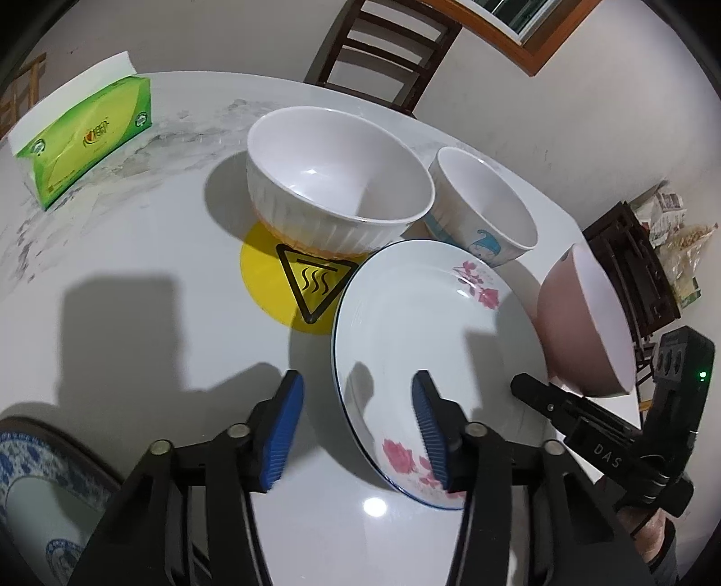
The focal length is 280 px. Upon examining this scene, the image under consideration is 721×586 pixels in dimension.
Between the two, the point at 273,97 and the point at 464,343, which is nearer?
the point at 464,343

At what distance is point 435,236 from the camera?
0.692ft

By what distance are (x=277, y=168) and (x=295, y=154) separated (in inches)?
0.65

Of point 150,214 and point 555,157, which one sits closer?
point 150,214

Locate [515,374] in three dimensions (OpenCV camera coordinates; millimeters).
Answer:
(122, 53, 188)

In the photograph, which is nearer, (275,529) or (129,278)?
(275,529)

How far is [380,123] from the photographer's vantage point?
0.31 m

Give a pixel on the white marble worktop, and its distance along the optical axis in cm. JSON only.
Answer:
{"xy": [134, 252], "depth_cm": 12.7}

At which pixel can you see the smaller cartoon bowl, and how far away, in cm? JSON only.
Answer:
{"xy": [487, 208], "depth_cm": 25.2}

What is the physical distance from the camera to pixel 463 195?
0.25m

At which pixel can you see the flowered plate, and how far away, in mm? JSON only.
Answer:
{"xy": [418, 342], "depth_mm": 180}

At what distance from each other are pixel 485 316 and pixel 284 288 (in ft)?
0.50

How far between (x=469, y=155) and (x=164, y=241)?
26.2cm

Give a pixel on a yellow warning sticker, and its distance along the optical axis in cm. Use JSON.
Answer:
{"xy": [288, 288], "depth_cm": 16.0}

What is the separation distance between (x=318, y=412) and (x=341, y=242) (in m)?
0.09

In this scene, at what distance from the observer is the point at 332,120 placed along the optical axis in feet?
0.54

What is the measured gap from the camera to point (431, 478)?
12.7 cm

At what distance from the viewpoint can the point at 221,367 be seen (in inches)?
4.97

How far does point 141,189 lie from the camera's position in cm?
14.4

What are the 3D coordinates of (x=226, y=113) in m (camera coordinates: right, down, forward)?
(-0.139, -0.203, 0.214)

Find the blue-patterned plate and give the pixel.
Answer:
(40, 501)

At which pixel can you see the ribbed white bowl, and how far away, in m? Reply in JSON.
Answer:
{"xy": [338, 180], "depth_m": 0.204}

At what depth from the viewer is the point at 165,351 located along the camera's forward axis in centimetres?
11.6
